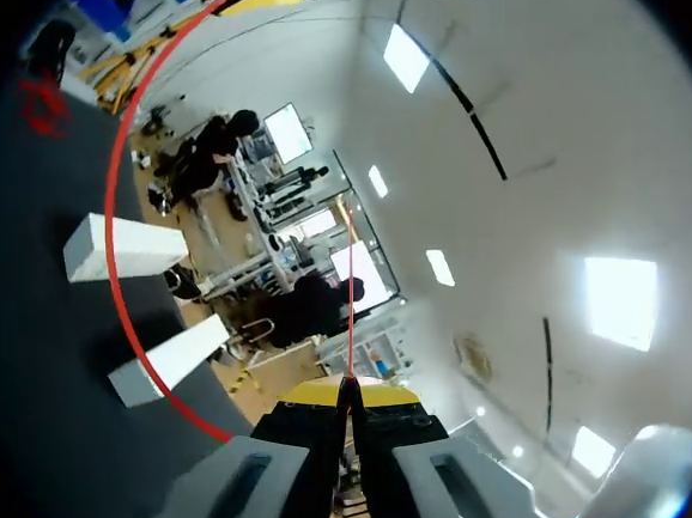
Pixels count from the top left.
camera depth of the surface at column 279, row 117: 228.1 centimetres.
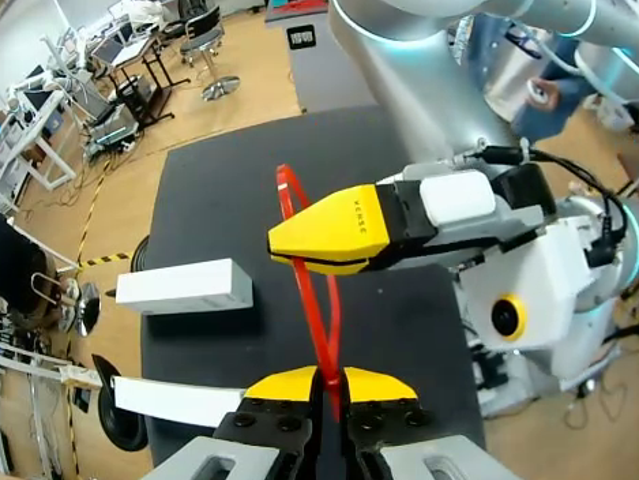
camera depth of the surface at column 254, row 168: 71.8 centimetres.
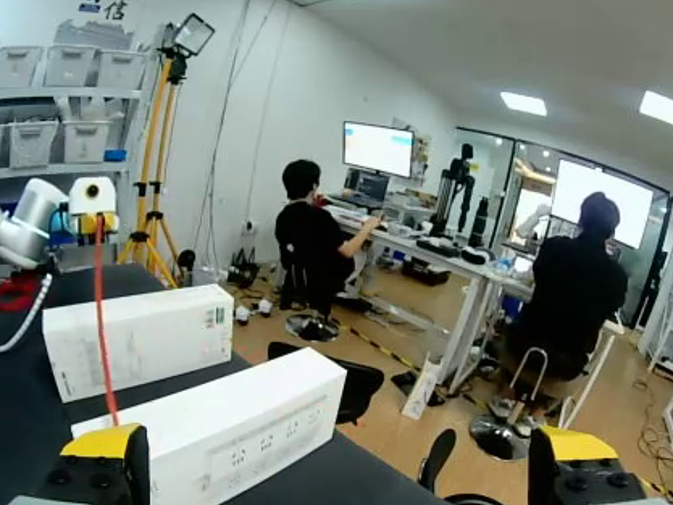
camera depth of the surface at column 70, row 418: 28.8 centimetres.
